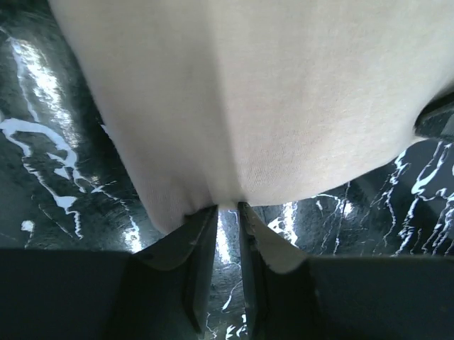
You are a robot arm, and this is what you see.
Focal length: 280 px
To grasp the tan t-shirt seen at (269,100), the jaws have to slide right.
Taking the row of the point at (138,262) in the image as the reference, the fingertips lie above it.
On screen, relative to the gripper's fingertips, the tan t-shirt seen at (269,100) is higher.
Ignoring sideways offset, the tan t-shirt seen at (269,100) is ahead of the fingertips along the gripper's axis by 3 cm.
